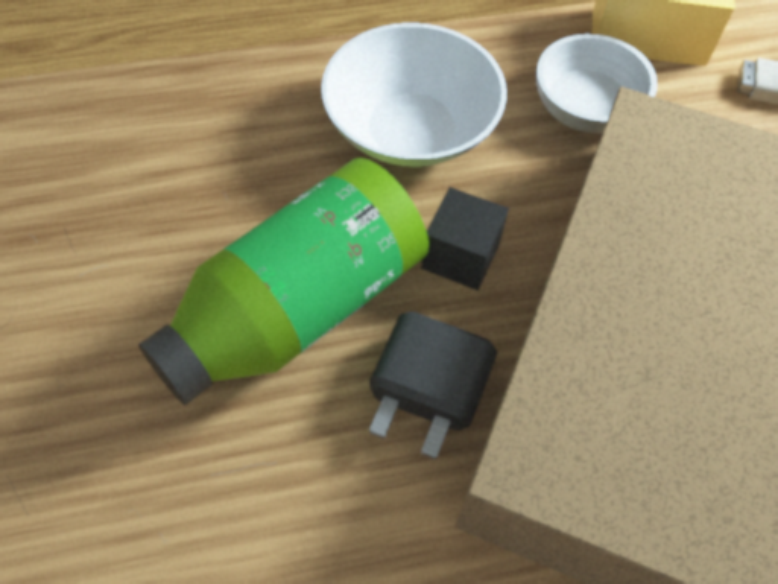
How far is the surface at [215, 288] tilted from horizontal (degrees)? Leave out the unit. 31
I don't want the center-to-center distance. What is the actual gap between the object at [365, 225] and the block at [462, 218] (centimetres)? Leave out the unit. 0.3
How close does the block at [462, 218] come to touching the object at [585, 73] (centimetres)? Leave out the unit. 7.4
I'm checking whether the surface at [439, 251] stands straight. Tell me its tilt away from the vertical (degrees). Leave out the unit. 0
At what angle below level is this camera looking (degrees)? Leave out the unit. 59
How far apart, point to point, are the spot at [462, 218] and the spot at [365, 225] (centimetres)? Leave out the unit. 5.1
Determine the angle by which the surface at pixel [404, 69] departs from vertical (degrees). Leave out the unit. 45
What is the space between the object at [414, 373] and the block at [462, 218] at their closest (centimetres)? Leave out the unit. 3.1
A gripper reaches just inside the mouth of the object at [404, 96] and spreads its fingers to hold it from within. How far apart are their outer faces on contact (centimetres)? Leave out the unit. 8.5
